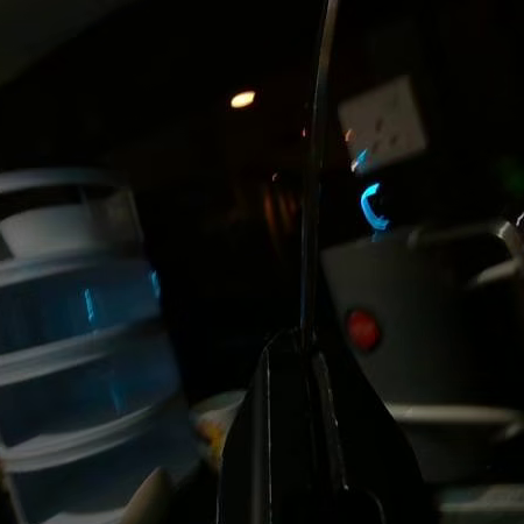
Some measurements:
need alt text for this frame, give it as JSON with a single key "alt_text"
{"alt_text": "Dim, blurry view past a dark gripper, with a stack of translucent drawers on the left and a dark boxy object with a red round spot on the right."}
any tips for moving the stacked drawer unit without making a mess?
Keep it upright and support it from the base so the drawers don't slide out.
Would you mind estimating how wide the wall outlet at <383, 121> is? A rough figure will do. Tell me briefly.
My estimate is 8 centimetres.
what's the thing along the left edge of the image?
It's a stack of translucent plastic drawers with pale frames.
